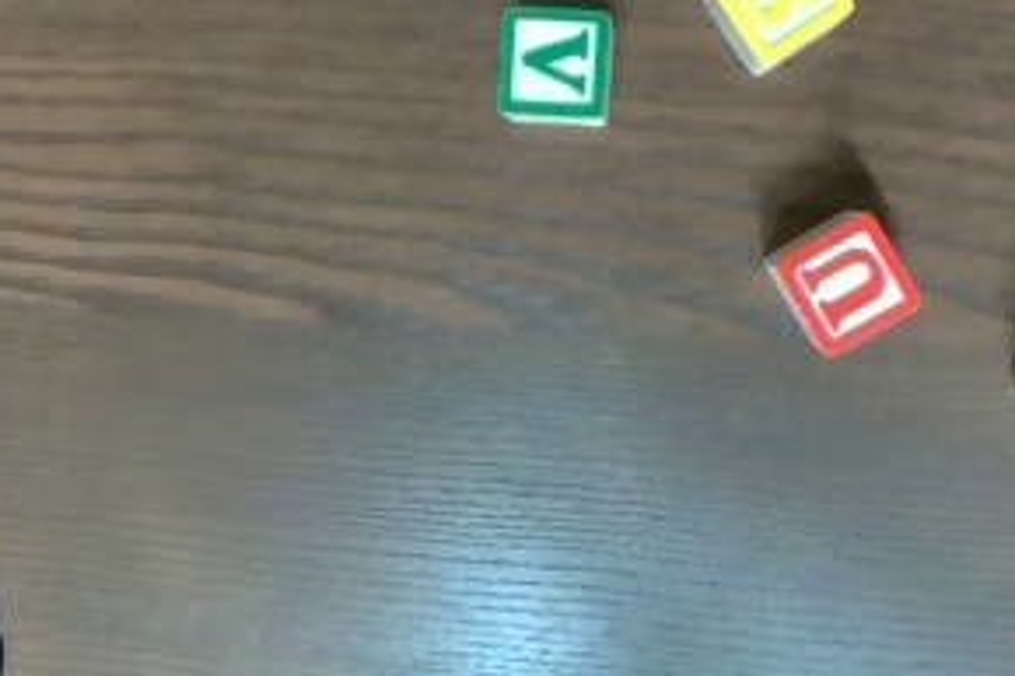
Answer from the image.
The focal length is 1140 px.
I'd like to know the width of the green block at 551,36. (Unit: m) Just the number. 0.03
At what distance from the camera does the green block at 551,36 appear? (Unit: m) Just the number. 0.32
